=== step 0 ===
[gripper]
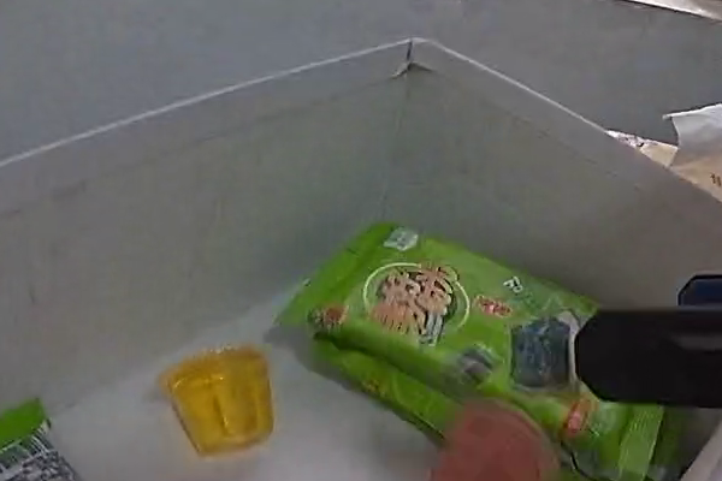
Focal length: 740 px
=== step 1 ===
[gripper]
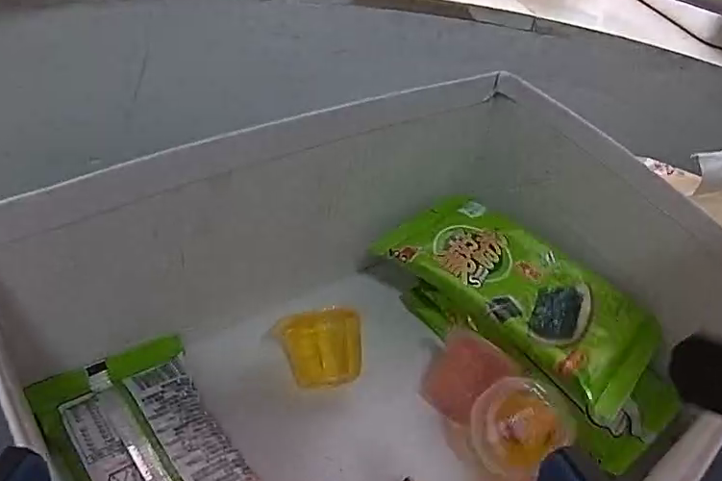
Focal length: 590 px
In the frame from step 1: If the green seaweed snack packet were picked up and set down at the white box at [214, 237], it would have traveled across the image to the left.
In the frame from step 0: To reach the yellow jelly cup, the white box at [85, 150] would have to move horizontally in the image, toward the right.
